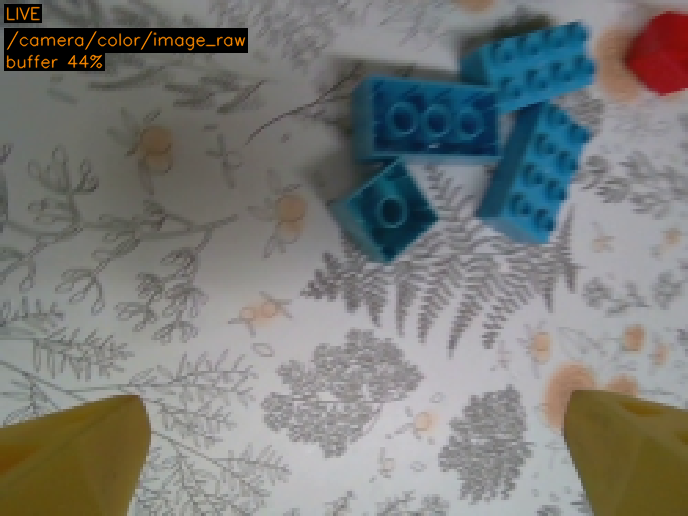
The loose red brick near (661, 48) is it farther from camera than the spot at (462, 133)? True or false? true
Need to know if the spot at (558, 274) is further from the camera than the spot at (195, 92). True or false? true
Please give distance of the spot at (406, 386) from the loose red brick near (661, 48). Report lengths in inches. 8.8
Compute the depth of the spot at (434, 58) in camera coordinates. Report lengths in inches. 7.8
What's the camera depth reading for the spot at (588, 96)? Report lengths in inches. 9.2
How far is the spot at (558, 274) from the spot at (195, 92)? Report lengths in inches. 8.0
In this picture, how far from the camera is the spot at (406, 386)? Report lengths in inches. 8.0
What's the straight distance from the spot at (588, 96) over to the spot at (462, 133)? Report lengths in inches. 4.2
